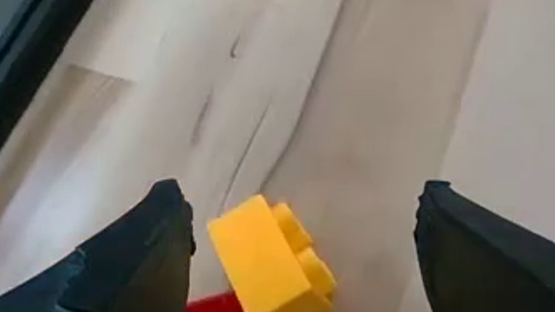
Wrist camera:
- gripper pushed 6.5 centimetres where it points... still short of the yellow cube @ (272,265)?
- No.
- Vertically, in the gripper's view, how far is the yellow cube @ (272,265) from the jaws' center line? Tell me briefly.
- Should be 3 centimetres down.
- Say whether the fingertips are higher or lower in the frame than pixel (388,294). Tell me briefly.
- The fingertips are higher in the frame.
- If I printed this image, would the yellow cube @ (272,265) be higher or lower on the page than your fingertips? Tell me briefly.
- In the image, the yellow cube @ (272,265) appears lower than the fingertips.
